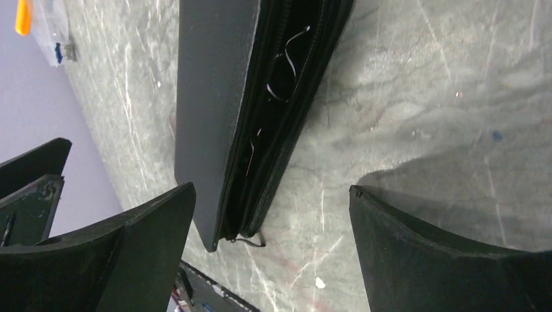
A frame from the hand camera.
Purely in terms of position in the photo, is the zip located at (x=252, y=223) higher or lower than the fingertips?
Lower
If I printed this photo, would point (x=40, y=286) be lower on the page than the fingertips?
Yes
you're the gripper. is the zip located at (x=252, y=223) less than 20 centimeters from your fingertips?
Yes
